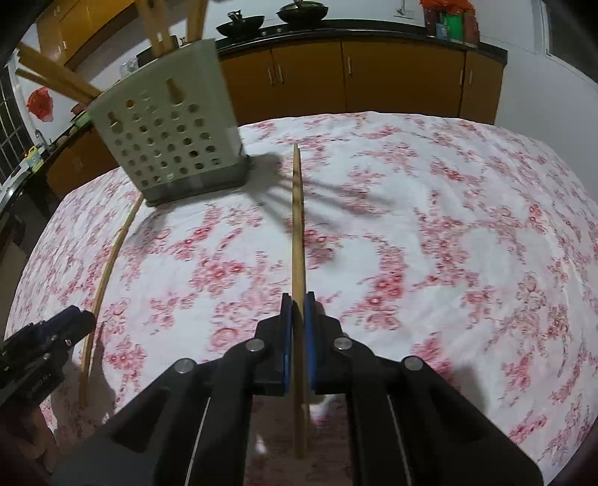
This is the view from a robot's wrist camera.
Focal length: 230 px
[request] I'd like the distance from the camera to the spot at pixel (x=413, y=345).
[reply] 4.2in
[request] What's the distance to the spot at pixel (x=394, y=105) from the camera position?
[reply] 44.7in
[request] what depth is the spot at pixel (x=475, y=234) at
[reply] 5.6in
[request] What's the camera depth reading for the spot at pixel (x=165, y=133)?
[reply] 6.4in
